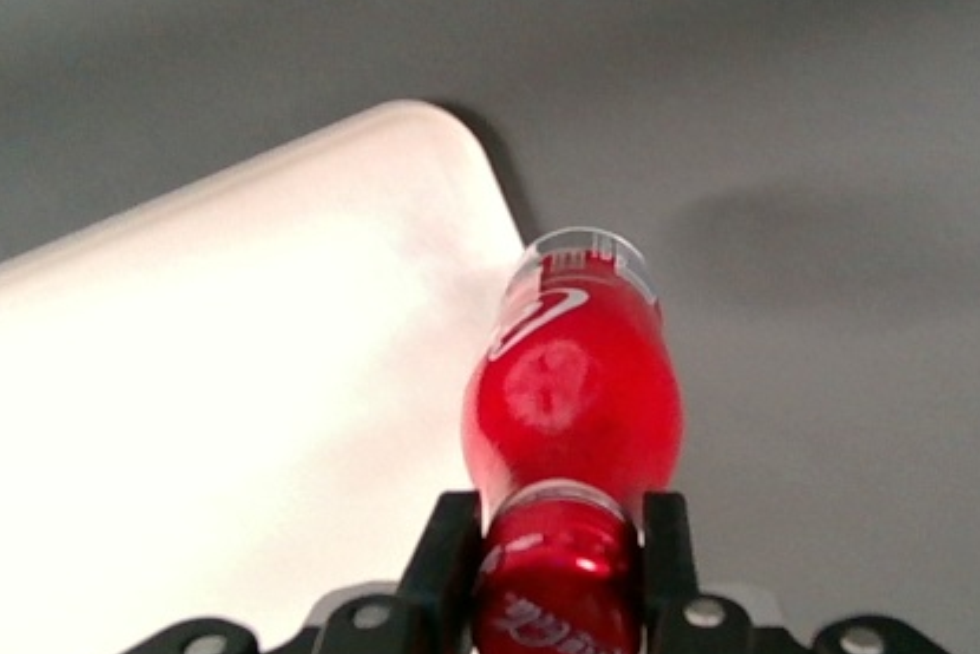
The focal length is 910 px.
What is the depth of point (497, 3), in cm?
38.5
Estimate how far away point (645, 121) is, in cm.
39.0
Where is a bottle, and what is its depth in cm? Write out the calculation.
Position in the image: (572, 402)
Edges: (468, 466), (674, 466)
Size in pixels = 674 - 468 = 206 px
Physical size ≈ 4.0 cm
Depth = focal length * physical size / size in pixels = 910 * 4.0 / 206 = 17.7 cm
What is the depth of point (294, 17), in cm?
39.0
